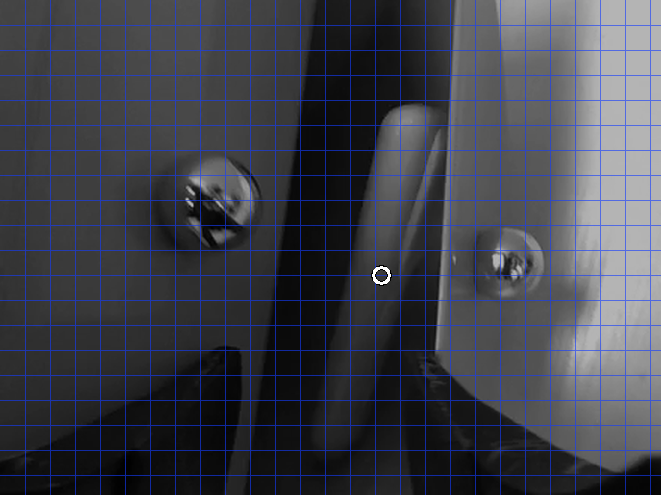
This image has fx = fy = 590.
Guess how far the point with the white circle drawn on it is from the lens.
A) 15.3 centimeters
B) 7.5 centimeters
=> A
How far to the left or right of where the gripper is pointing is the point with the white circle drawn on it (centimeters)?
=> Right 1.6 centimeters.
